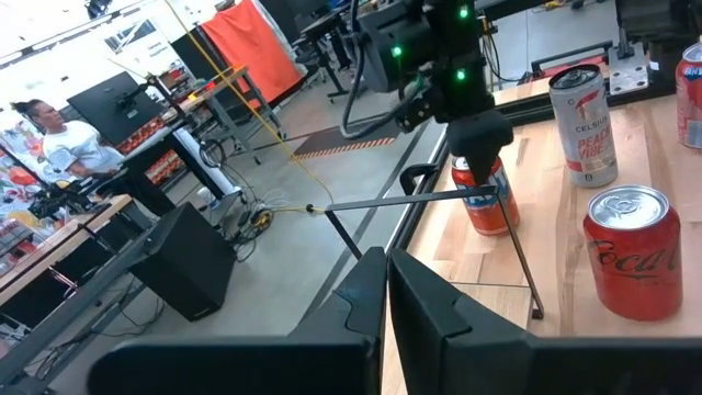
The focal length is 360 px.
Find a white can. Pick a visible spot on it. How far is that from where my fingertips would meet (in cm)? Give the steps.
Where the fingertips would meet: at (387, 263), depth ≈ 11.0 cm
White can: at (578, 92), depth ≈ 41.1 cm
Forward = object depth - fingertip depth = 41.1 - 11.0 = 30.1 cm
Right of the fingertips ≈ 25.2 cm
Down from the fingertips ≈ -14.5 cm
Total distance = √(forward² + right² + down²) = √(30.1² + 25.2² + (-14.5)²) = 41.8 cm
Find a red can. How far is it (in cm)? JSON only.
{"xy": [632, 221], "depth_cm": 27.9}
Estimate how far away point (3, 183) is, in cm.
280.7
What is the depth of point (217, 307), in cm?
233.0
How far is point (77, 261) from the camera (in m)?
2.779
